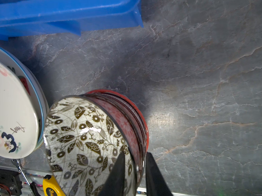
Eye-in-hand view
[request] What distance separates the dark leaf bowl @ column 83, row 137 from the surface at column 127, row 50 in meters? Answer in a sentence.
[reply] The 3D distance between the dark leaf bowl @ column 83, row 137 and the surface at column 127, row 50 comes to 0.136 m.
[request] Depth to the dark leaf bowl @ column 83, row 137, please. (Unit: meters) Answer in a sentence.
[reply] The camera is separated from the dark leaf bowl @ column 83, row 137 by 0.157 m.
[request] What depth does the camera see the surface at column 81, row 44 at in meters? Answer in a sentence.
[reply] Seen from the camera, the surface at column 81, row 44 lies at a depth of 0.195 m.
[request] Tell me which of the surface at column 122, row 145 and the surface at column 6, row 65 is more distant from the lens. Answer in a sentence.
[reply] Depth comparison of the surface at column 122, row 145 and the surface at column 6, row 65: the farther is the surface at column 6, row 65.
